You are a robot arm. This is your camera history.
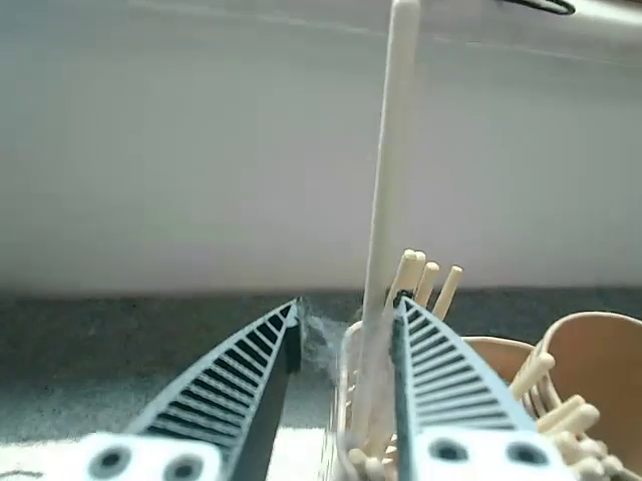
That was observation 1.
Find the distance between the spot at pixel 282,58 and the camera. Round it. Approximately 11 inches.
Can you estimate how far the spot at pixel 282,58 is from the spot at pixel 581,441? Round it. Approximately 10 inches.
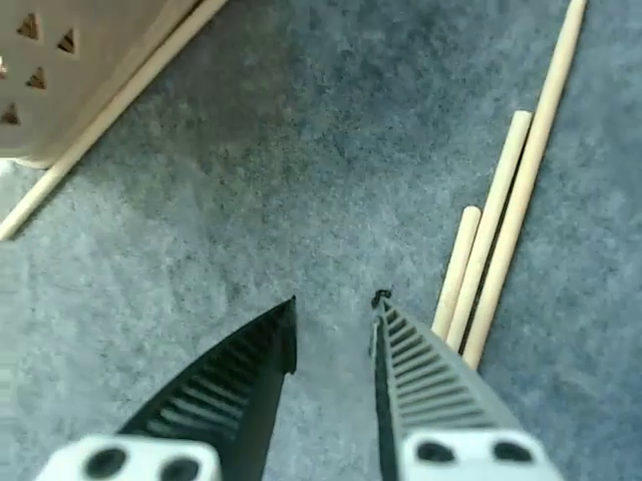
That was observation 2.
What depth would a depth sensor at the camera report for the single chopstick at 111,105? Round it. Approximately 7 inches.
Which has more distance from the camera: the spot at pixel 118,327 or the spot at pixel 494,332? The spot at pixel 118,327.
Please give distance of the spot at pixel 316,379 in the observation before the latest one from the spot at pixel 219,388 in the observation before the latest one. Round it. Approximately 11 inches.
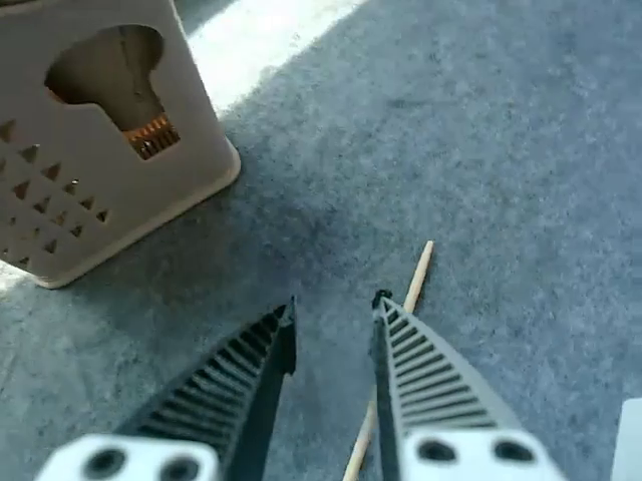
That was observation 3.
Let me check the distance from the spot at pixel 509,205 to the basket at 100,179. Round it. Approximately 9 inches.
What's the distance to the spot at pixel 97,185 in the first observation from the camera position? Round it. Approximately 13 inches.
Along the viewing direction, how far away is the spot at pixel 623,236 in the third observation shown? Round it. Approximately 10 inches.
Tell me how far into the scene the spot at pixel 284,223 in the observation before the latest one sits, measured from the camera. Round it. Approximately 7 inches.
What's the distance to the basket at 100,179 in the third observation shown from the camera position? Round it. Approximately 9 inches.
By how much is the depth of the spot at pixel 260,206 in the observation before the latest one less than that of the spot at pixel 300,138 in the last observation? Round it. 5 inches.
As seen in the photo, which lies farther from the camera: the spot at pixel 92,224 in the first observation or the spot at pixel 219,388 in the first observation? The spot at pixel 92,224 in the first observation.
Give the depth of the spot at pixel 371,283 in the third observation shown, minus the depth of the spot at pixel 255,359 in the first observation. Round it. 6 inches.
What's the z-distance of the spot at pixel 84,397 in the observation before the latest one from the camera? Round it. Approximately 8 inches.
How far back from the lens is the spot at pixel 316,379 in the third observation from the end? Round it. Approximately 14 inches.
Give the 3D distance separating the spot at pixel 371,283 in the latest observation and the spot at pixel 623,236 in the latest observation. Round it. Approximately 6 inches.
